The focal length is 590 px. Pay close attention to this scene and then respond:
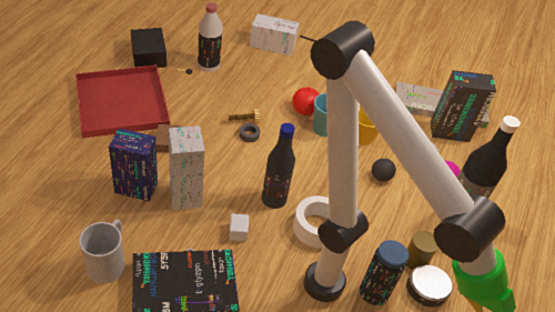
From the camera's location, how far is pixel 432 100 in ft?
5.45

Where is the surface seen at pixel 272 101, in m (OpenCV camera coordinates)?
(-0.016, -0.148, 1.619)

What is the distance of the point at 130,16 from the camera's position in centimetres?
182.4

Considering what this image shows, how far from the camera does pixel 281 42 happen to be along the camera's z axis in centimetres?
174.2

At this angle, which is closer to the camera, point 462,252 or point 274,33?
point 462,252

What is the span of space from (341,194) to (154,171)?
19.35 inches

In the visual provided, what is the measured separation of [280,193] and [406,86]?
57.5cm

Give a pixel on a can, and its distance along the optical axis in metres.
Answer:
[429, 285], 1.232 metres

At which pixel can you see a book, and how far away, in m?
(183, 285), 1.154 m

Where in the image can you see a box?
[462, 106]

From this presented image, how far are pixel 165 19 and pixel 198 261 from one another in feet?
3.04

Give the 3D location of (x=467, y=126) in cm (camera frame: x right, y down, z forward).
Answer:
(47.2, -7.3, 155.5)

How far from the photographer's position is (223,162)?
4.732ft

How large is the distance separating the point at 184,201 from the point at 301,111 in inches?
16.94

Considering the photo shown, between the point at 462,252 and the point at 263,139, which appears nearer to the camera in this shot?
the point at 462,252

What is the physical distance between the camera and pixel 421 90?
66.32 inches

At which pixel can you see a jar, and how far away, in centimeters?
(383, 272), 113.4 centimeters

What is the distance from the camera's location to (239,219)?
4.209 feet

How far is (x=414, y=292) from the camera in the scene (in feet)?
4.03

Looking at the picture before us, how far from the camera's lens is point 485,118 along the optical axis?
5.358 ft
